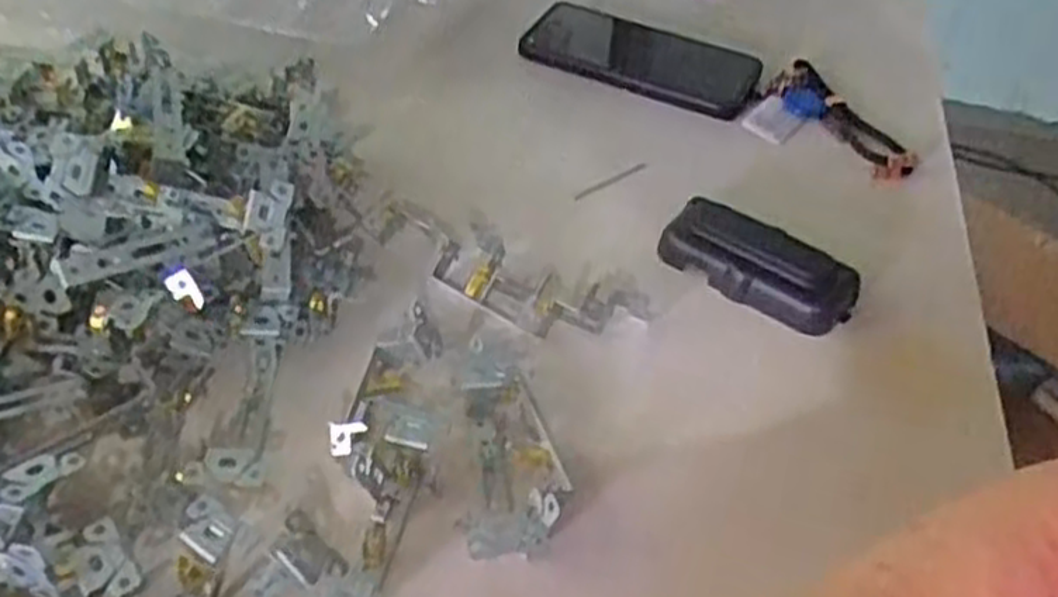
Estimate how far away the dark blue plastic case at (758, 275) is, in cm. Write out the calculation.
Edge pixels: (668, 224), (852, 309)
Actual size ≈ 11.4 cm
Apparent size = √((852 - 668)² + (309 - 224)²) = 203 px
Focal length ≈ 980 px
Distance = focal length × actual size / apparent size = 980 × 11.4 / 203 = 55.0 cm
